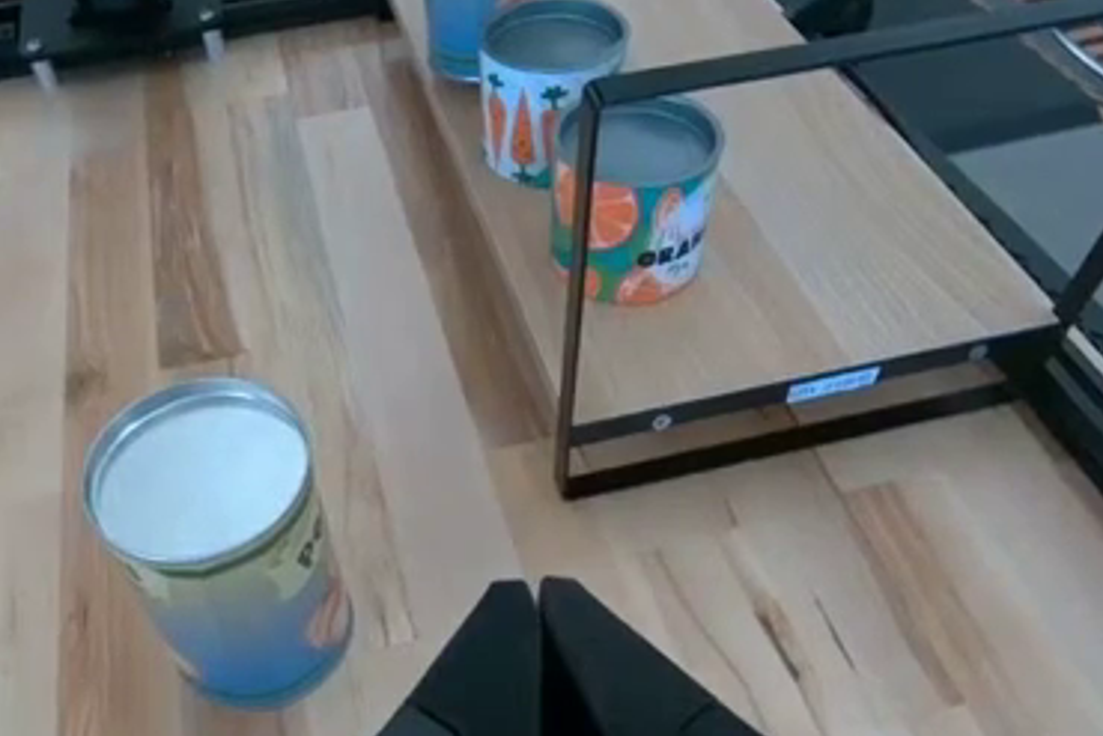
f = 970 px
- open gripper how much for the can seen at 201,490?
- I'd estimate 5.9cm.
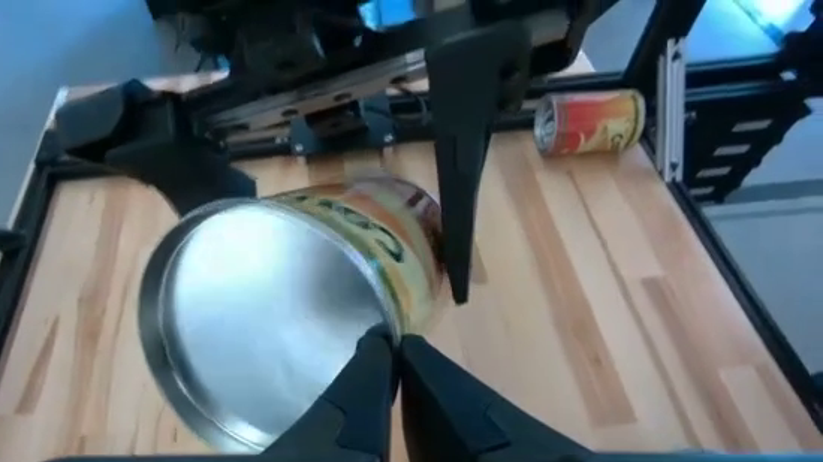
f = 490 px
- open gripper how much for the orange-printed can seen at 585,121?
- I'd estimate 6.5cm.
